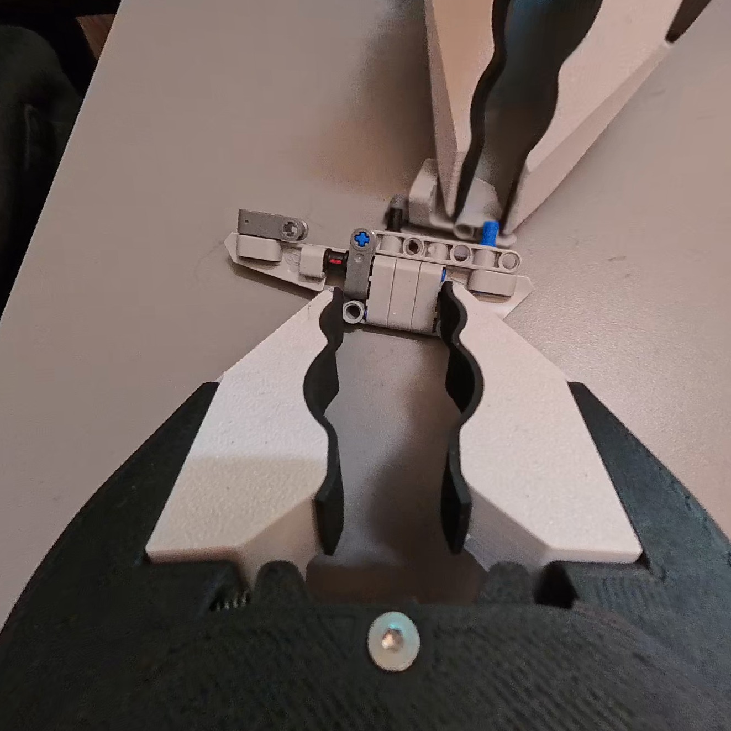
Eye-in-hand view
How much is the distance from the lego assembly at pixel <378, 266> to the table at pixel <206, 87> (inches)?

4.9 inches

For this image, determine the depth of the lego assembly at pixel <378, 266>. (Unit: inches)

5.6 inches

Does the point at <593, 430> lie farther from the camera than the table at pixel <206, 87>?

no

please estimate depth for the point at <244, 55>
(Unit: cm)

19.0 centimeters

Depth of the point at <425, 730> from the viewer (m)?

0.046 meters

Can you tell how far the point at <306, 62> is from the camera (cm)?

18.5 centimeters

